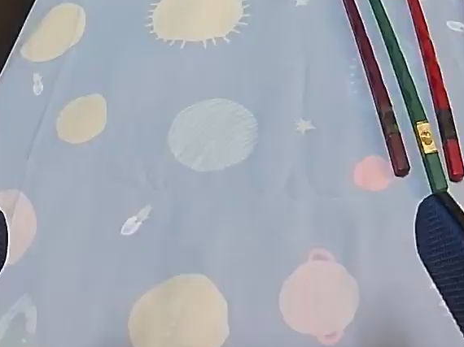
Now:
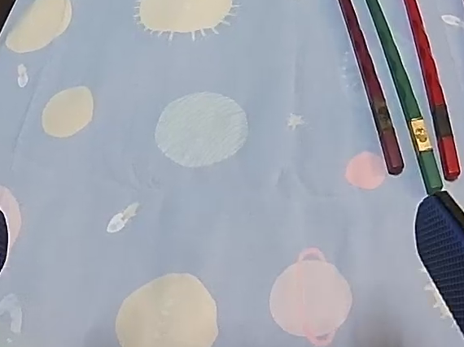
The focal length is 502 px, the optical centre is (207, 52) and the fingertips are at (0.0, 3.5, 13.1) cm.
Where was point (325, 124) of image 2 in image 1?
[332, 128]
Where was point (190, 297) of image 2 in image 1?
[201, 297]
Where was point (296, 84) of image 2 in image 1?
[305, 90]
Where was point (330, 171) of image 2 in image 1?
[337, 174]
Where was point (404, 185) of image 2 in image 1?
[410, 187]
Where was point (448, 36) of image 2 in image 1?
[452, 42]
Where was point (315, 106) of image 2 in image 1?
[323, 110]
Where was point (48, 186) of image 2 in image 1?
[61, 190]
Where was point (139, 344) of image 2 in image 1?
[150, 344]
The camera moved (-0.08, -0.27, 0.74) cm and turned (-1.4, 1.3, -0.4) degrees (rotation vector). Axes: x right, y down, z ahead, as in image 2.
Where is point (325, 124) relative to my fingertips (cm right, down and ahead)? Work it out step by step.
Match in image 1: (332, 128)
Lens distortion: small
With the camera's turn undone = (332, 128) rotated by (1.4, -1.3, 0.4) degrees = (319, 116)
Disparity in y = 116 - 124 = -8 px, too small to triangulate
Depth ≈ 24.8 cm
Right of the camera ≈ 6.0 cm
Down from the camera ≈ 3.7 cm
Offset = (right, down, depth) - fingertips = (6.0, 3.7, 24.8) - (0.0, 3.5, 13.1) = (6.0, 0.2, 11.7) cm
If I closed now, would that point be between the fingertips? no
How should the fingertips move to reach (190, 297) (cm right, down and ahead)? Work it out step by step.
Match in image 1: (201, 297)
Lens distortion: large, but it has little effect on this depth
With the camera's turn undone = (201, 297) rotated by (1.4, -1.3, 0.4) degrees = (188, 282)
Disparity in y = 282 - 297 = -15 px
Pixels from centre = 282 - 52 = 230 px
Depth = (focal length · move down - pixels from centre · move ahead) / disparity = (502 · (-0.27) - 230 · 0.74) / (-15) = (-135.54 - 170.2) / (-15) = -305.74 / (-15) = 20.4 cm
Right of the camera ≈ -0.7 cm
Down from the camera ≈ 10.9 cm
Offset = (right, down, depth) - fingertips = (-0.7, 10.9, 20.4) - (0.0, 3.5, 13.1) = (-0.7, 7.4, 7.3) cm
If I closed now, would that point be between the fingertips? no
